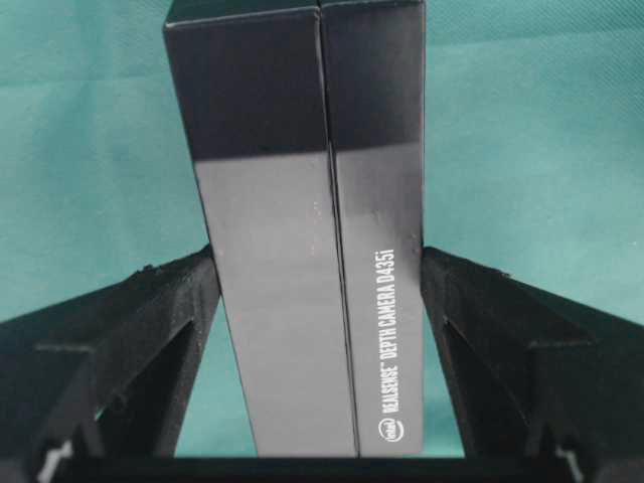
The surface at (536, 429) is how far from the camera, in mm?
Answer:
Close to 92 millimetres.
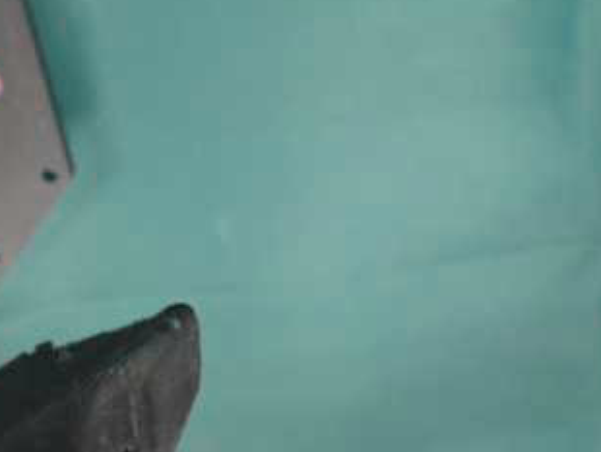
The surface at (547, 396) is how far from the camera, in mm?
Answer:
Close to 482 millimetres.
